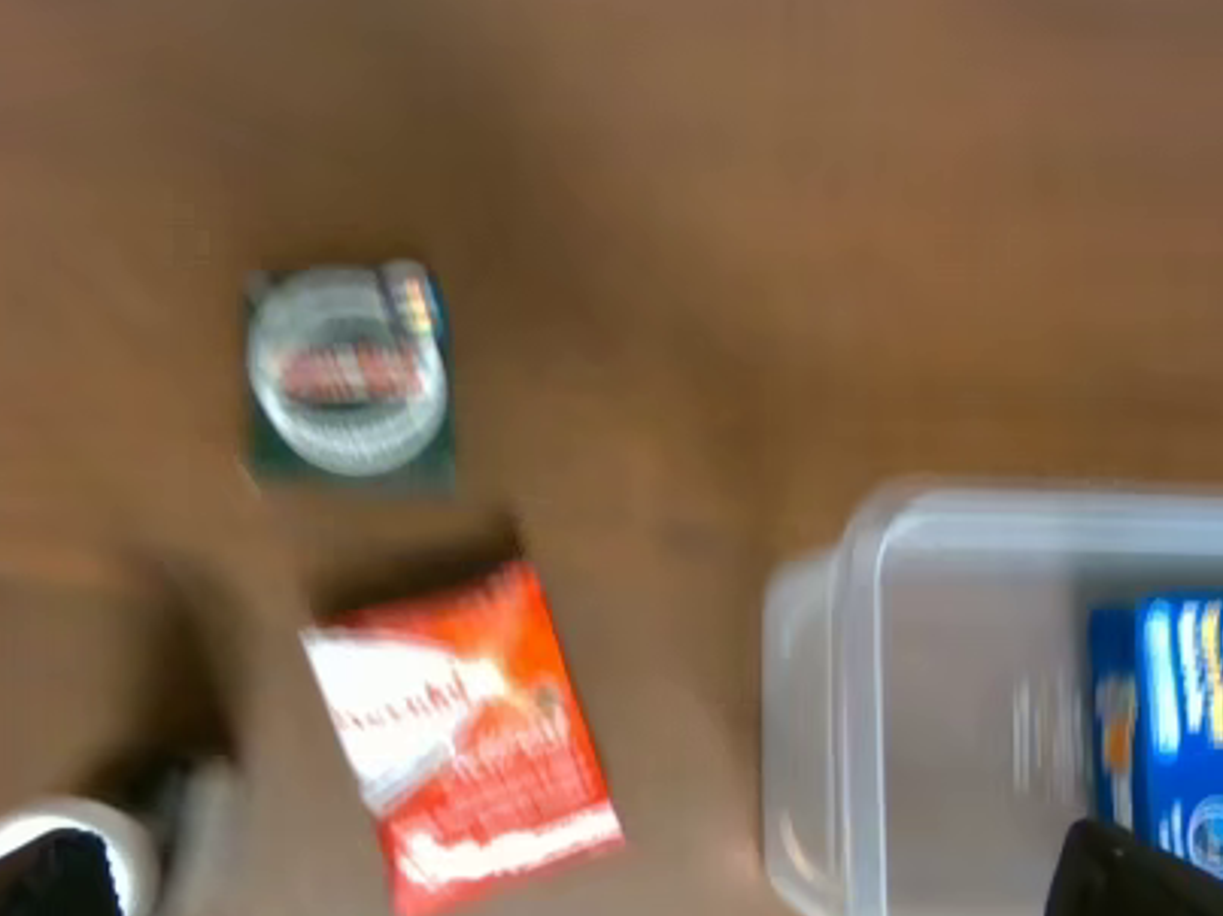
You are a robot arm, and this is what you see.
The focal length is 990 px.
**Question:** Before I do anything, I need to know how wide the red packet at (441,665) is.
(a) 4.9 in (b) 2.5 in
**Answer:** b

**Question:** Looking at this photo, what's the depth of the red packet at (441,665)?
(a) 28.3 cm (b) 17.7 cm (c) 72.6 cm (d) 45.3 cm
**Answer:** a

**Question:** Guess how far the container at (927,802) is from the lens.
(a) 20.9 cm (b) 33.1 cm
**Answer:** b

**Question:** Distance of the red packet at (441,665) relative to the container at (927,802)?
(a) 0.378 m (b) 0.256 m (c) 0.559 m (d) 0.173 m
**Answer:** d

